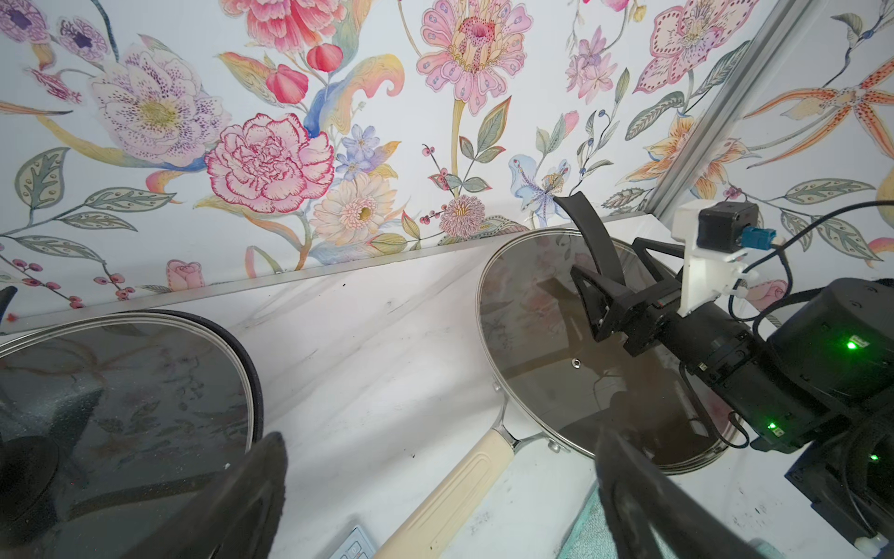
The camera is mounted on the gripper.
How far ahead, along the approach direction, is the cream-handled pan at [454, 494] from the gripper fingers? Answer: It's 3.1 in.
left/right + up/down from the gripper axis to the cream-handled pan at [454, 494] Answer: Go 0.4 in to the right and 6.3 in down.
